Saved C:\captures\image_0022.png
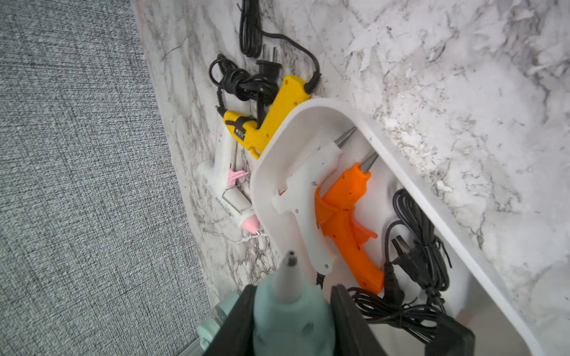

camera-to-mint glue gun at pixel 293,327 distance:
6.9 cm
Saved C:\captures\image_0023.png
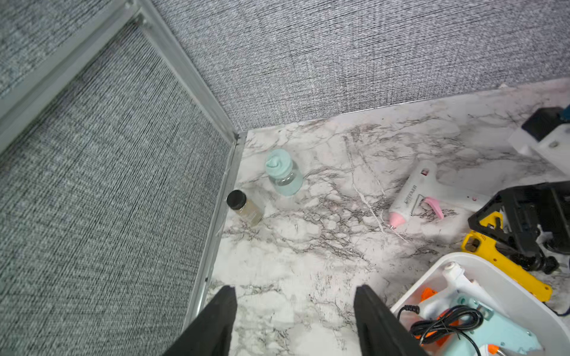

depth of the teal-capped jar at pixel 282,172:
45.2 cm
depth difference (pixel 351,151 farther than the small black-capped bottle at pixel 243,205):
8.1 cm
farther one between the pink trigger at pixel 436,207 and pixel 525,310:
The pink trigger at pixel 436,207
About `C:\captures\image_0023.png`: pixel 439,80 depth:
53.9 cm
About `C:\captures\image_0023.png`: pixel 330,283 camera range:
39.7 cm
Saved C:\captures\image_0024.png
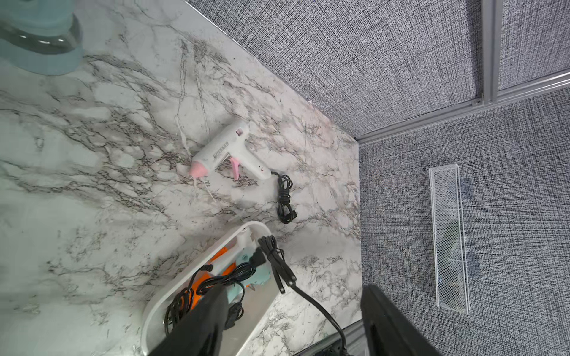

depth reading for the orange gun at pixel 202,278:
32.4 cm
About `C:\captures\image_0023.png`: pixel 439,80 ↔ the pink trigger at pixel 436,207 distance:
35.7 cm
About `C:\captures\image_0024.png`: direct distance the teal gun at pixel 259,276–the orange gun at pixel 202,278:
11.1 cm
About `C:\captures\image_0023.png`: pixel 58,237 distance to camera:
30.7 cm
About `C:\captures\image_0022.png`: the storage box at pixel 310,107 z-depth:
15.7 cm
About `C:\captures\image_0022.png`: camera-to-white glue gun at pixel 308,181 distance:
22.1 cm
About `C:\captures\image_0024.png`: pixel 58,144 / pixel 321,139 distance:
62.1 cm
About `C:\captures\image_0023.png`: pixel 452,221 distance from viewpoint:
38.7 cm
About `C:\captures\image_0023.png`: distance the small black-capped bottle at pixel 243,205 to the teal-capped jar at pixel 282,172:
11.0 cm
